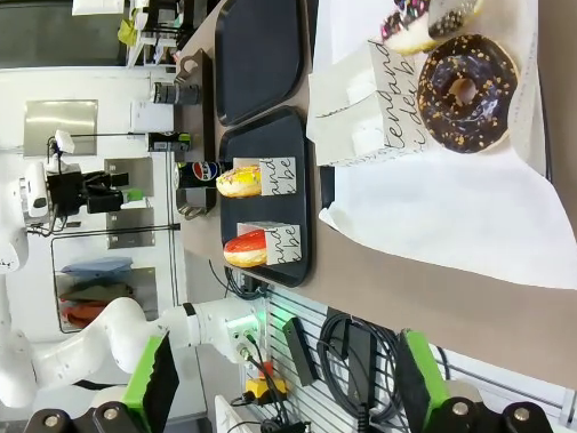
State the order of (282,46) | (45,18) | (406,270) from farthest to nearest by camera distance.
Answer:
(45,18) > (282,46) > (406,270)

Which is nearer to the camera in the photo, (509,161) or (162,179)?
(509,161)

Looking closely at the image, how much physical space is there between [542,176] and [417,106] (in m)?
0.124

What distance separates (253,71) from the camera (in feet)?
2.137

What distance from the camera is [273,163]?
0.569 m

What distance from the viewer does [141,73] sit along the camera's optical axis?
3.524 metres

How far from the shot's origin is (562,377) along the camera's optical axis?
0.831ft

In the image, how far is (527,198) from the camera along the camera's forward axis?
0.839 ft

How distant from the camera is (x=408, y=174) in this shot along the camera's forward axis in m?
0.370

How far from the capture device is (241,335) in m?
0.999

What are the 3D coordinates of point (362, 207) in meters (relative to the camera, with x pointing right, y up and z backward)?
(0.077, 0.010, -0.427)

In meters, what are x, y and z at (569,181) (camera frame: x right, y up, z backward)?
(0.197, 0.026, -0.246)

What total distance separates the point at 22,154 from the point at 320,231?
3611mm

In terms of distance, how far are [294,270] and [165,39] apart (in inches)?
108.28

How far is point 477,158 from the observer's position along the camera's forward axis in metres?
0.297

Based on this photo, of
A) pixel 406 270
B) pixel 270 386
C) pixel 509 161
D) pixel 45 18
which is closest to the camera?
pixel 509 161

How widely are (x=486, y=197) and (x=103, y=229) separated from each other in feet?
12.001

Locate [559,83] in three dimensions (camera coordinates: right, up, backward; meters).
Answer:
(0.193, 0.095, -0.242)

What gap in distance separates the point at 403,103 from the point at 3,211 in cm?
61.1

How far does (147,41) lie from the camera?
273.5 cm

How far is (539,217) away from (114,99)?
379.6 centimetres

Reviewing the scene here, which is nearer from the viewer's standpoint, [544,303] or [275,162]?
[544,303]
